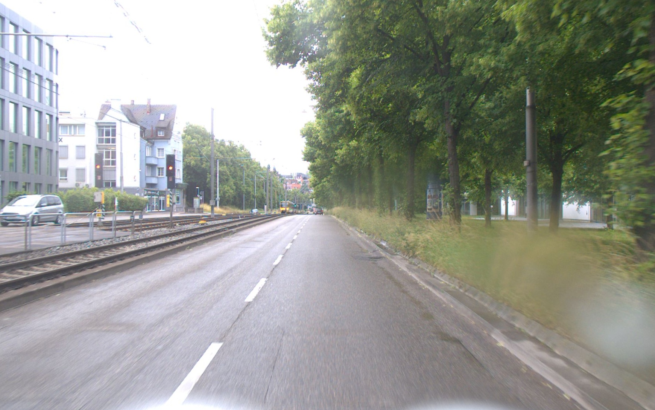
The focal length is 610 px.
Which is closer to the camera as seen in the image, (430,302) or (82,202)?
(430,302)

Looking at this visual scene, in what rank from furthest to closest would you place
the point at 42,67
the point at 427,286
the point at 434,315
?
the point at 42,67
the point at 427,286
the point at 434,315

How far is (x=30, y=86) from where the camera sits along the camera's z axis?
60.0m

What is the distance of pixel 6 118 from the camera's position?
182ft

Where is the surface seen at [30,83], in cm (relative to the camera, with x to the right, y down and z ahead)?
(-2929, -1135, 5999)

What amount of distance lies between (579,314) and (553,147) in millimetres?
22285

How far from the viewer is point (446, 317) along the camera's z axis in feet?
28.6

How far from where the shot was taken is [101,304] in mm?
9168

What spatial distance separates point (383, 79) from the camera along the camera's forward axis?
1718 centimetres

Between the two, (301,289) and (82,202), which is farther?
(82,202)

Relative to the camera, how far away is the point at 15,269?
13342 mm

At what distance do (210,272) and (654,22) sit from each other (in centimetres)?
1017

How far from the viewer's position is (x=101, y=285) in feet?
37.1

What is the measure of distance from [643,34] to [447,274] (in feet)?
21.0

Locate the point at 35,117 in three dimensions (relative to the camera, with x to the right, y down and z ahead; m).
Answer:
(-29.04, -8.25, 60.68)

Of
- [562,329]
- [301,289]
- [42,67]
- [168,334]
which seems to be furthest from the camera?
[42,67]

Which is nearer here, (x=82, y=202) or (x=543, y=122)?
(x=543, y=122)

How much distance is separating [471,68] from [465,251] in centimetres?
538

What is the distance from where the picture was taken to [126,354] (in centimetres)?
622

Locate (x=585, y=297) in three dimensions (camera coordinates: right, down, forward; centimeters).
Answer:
(259, 88, 608)

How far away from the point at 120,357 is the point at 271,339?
1.68 m

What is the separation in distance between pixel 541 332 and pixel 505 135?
2297 cm

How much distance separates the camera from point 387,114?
28934mm
